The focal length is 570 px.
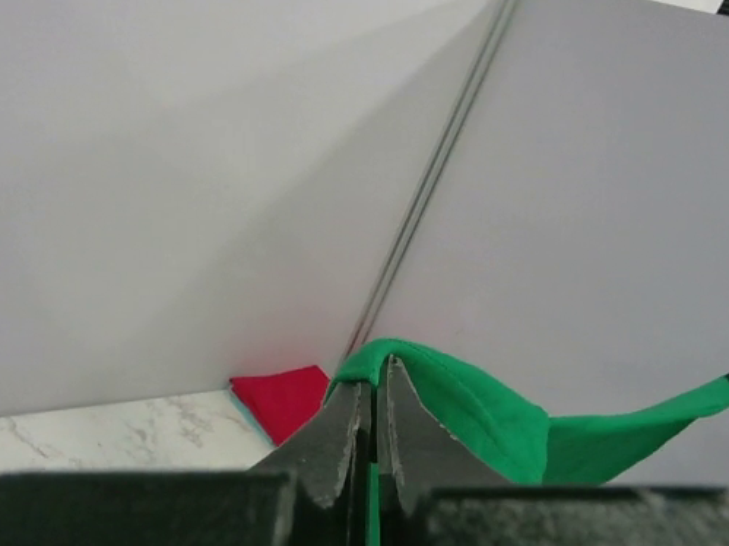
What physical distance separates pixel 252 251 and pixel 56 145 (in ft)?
1.17

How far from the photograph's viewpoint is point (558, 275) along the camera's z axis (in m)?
0.99

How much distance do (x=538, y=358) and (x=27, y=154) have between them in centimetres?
83.7

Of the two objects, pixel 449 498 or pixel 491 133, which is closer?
pixel 449 498

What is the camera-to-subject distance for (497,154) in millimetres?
1094

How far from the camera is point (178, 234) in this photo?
89.5cm

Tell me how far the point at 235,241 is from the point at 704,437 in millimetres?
792

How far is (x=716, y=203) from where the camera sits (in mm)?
834

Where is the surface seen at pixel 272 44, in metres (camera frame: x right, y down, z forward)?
(-0.132, -0.327, 0.836)

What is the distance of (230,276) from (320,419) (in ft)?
3.06

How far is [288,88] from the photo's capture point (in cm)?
88.7

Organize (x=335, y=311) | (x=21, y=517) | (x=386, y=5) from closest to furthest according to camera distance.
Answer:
(x=21, y=517)
(x=386, y=5)
(x=335, y=311)

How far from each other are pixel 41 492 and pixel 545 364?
1037mm

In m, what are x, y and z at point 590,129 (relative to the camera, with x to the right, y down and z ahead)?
(0.386, -0.245, 0.972)

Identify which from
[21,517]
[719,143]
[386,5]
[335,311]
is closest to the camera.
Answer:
[21,517]

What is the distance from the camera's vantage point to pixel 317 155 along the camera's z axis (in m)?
0.99

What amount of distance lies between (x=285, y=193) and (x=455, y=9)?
440 millimetres

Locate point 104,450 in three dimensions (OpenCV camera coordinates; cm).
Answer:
(-39.8, 27.2, 87.1)

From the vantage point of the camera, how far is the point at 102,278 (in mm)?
851

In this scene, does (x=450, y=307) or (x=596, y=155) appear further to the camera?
(x=450, y=307)

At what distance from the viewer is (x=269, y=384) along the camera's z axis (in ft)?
3.76

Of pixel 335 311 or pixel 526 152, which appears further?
pixel 335 311

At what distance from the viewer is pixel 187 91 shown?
794 millimetres
